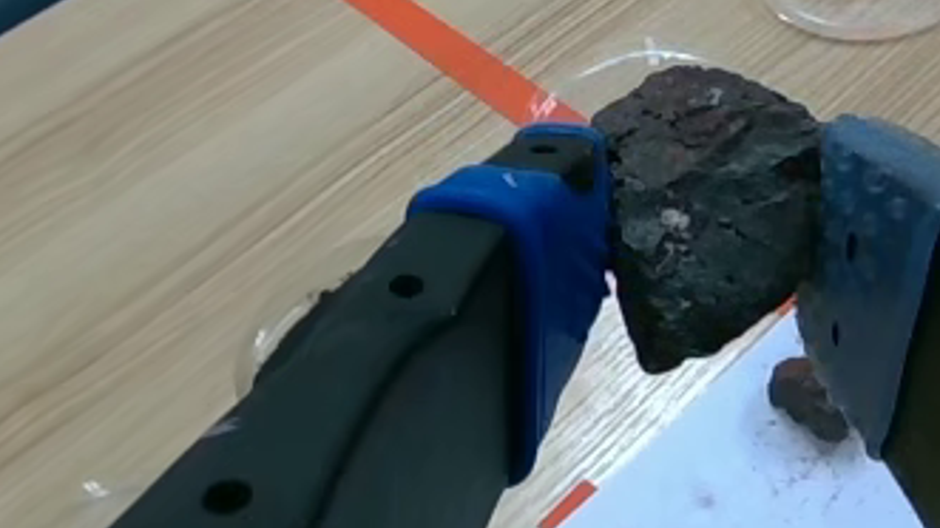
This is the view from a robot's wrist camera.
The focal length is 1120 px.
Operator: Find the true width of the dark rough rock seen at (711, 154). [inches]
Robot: Approximately 1.1in.
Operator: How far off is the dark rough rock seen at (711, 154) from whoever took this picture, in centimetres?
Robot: Approximately 14.6cm.
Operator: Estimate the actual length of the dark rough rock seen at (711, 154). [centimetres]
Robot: Approximately 3.8cm.
